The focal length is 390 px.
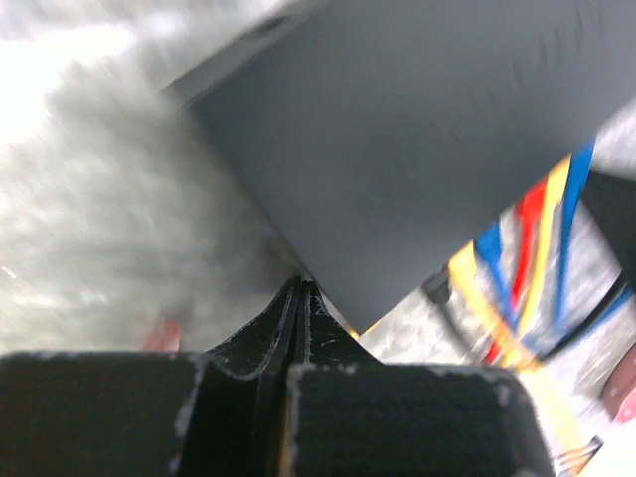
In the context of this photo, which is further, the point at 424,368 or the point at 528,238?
the point at 528,238

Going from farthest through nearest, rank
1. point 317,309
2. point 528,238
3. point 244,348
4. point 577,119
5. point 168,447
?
point 528,238 → point 577,119 → point 317,309 → point 244,348 → point 168,447

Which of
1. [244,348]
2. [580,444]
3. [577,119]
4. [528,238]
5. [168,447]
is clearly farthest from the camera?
[580,444]

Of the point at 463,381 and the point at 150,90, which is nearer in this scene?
the point at 463,381

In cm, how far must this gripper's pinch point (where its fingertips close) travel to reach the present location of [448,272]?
8.1

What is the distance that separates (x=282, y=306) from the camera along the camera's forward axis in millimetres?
111

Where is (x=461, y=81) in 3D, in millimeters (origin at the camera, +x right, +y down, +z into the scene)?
(42, -46, 111)

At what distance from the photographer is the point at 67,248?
10.7 cm

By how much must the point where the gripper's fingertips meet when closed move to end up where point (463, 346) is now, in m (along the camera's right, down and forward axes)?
(0.097, 0.047, 0.090)

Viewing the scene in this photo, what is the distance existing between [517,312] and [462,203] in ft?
0.51

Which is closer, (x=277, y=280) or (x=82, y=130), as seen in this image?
(x=82, y=130)

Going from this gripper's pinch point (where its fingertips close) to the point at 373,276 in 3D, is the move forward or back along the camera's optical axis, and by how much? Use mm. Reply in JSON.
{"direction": "back", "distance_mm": 20}

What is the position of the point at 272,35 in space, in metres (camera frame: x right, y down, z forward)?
(-0.011, -0.049, 0.093)

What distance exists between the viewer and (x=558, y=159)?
0.14 metres

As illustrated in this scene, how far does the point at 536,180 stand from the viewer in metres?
0.14

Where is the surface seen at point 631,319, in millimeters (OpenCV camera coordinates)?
(304, 76, 372)

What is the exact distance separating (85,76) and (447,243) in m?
0.12

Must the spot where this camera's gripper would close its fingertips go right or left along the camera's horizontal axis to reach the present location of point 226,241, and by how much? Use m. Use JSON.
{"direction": "left", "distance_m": 0.024}

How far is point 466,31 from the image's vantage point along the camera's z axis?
0.344 feet

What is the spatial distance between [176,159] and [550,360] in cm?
33.8

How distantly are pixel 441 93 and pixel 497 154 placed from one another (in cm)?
3.2

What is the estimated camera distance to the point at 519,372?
0.30 metres

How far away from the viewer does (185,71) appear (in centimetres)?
9.9

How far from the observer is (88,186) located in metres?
0.10

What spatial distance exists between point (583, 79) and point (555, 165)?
0.03m

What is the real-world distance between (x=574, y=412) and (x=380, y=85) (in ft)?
1.65

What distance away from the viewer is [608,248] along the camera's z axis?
0.593 feet
